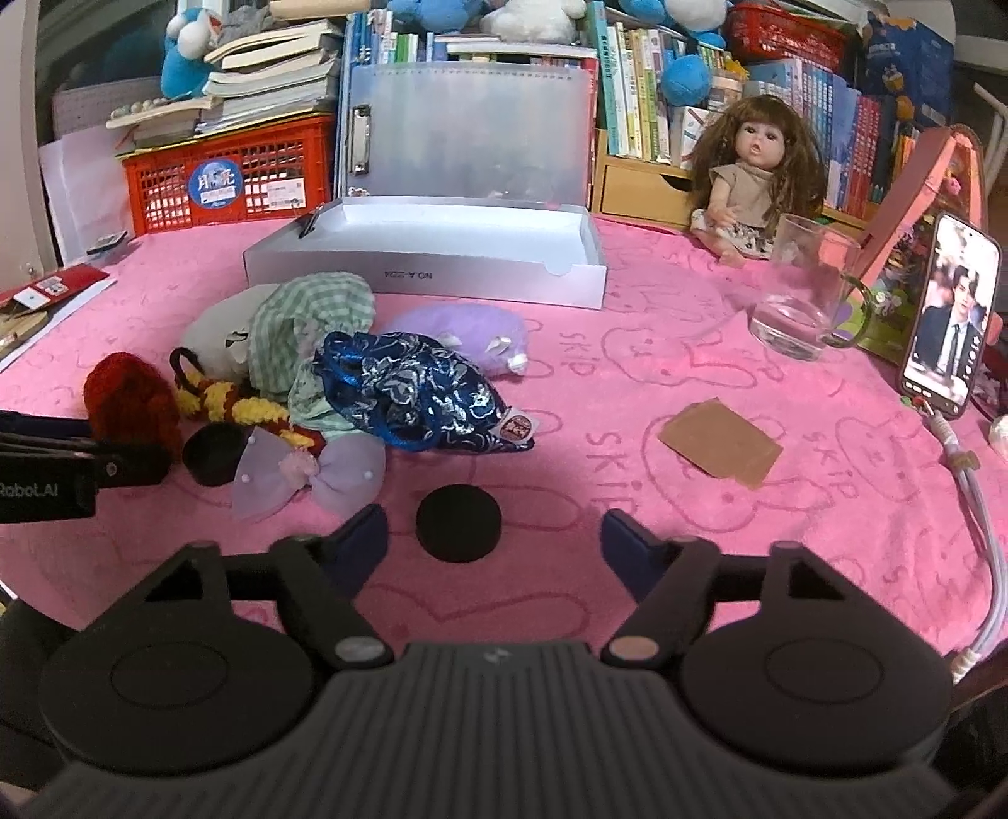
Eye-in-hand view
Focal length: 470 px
Q: Pushed sideways the long way to the frame's border, which border does the red basket at (268, 172) hit, left or right?
A: right
Q: After rotating the image 180 degrees, would the blue patterned pouch be shown lower than the black round disc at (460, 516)?
A: yes
